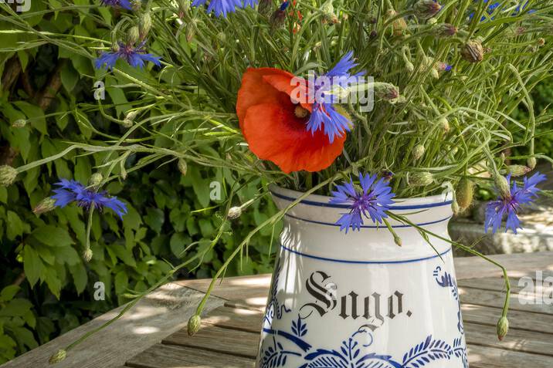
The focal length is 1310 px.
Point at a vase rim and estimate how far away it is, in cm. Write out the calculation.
Position in the image: (340, 206)
Opposite edges: (272, 195), (449, 201)
Size in the image = √((449 − 272)² + (201 − 195)²) = 177 px
Physical size ≈ 12.2 cm
Depth = focal length × physical size ÷ size in the image = 1310 × 12.2 ÷ 177 = 90.3 cm
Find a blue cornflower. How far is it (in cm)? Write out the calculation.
Position in the image: (330, 97)
Opposite edges: (327, 139), (346, 53)
Size in the image = √((346 − 327)² + (139 − 53)²) = 88 px
Physical size ≈ 5.1 cm
Depth = focal length × physical size ÷ size in the image = 1310 × 5.1 ÷ 88 = 75.9 cm
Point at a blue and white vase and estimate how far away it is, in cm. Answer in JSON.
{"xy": [363, 350], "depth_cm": 89.6}
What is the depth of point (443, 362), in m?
0.922
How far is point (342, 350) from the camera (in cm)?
89.7
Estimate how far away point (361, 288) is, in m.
0.900
